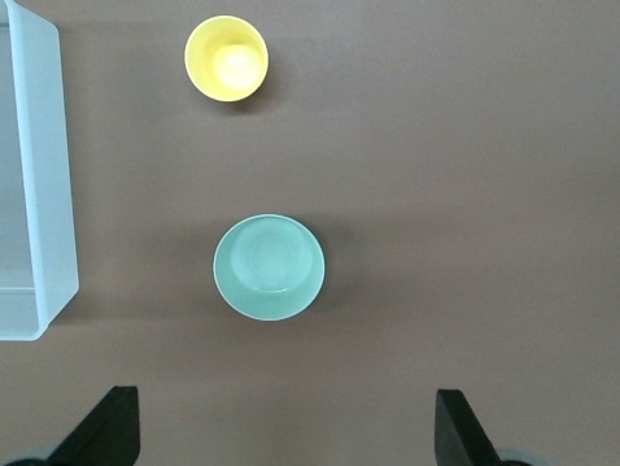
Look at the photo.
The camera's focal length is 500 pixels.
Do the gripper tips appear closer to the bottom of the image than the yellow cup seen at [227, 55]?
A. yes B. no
A
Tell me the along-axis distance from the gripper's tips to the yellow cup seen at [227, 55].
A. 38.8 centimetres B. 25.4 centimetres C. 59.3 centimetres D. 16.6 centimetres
A
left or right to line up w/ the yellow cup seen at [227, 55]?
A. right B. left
B
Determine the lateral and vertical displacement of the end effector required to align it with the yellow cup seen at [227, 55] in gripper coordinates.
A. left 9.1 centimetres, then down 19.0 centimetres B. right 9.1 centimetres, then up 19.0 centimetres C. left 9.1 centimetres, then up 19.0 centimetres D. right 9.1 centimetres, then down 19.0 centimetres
C
